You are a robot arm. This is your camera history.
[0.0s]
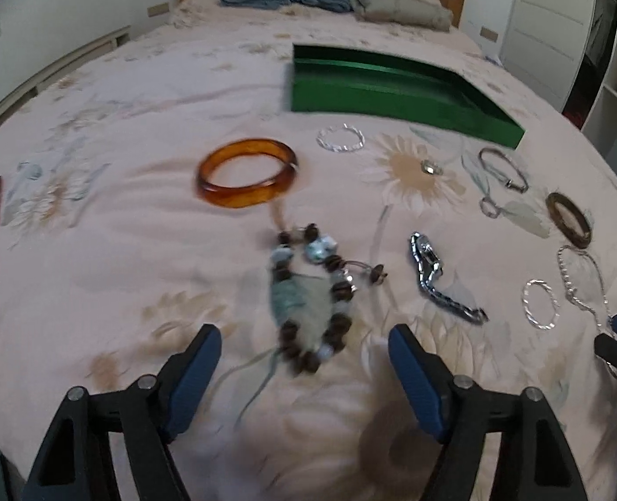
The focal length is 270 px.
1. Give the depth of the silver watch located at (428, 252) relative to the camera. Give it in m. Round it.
0.15 m
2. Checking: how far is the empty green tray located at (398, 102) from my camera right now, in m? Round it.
0.24 m
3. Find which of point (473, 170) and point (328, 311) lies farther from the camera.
point (473, 170)
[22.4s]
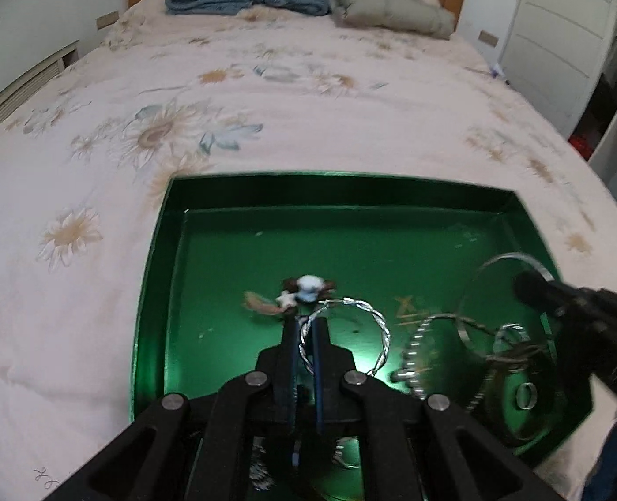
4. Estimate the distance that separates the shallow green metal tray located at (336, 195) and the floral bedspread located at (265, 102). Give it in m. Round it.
0.20 m
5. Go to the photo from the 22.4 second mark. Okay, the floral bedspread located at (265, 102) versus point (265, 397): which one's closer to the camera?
point (265, 397)
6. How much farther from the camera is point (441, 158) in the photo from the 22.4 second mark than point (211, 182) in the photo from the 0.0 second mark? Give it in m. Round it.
0.09 m
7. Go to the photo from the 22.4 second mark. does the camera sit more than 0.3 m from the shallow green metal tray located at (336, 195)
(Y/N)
N
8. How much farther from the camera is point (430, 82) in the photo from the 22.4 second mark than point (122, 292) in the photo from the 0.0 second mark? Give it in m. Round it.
0.32 m
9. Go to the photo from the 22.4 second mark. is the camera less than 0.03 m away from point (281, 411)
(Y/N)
N
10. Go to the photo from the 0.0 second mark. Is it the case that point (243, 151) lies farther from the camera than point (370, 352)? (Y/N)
Y
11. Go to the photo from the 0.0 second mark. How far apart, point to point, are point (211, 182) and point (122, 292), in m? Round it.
0.10 m
